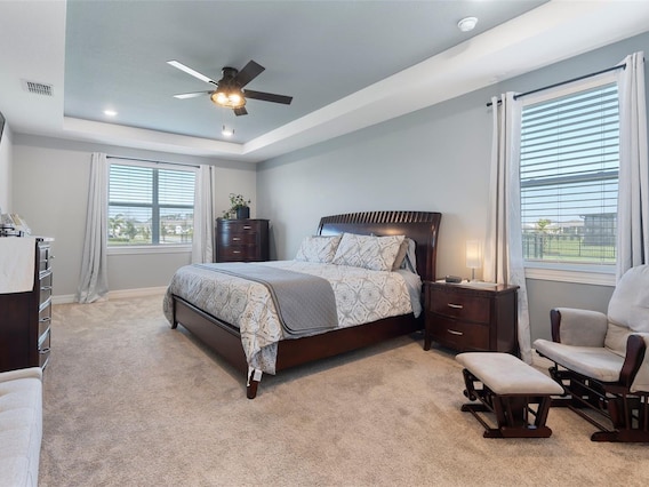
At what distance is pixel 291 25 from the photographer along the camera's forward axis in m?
2.74

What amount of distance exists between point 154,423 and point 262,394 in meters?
0.71

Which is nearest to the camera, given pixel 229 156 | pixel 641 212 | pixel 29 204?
pixel 641 212

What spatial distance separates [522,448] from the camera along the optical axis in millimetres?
1882

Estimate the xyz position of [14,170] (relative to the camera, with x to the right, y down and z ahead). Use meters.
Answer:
(-4.53, -1.06, 4.94)

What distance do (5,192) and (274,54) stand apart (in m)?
3.95

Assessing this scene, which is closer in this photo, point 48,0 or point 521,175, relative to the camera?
point 48,0

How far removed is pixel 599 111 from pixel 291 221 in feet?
15.1

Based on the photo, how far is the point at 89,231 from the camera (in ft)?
17.8

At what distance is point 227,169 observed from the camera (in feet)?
22.8

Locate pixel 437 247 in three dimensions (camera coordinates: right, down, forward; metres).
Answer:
(1.28, 0.05, 3.92)

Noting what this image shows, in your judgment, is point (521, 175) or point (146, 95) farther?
point (146, 95)

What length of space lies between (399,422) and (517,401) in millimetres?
696

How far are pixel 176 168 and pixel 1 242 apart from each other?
4503 millimetres

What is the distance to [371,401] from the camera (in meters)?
2.39

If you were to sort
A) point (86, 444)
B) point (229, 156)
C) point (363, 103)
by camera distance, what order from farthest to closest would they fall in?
point (229, 156) > point (363, 103) > point (86, 444)

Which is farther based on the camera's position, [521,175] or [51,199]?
[51,199]

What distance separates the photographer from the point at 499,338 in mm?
2991

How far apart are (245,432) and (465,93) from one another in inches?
148

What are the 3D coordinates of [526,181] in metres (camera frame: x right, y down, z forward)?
(1.95, -0.60, 3.34)

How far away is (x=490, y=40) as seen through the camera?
2.84m

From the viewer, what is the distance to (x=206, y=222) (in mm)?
6617

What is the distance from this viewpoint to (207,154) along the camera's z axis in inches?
253
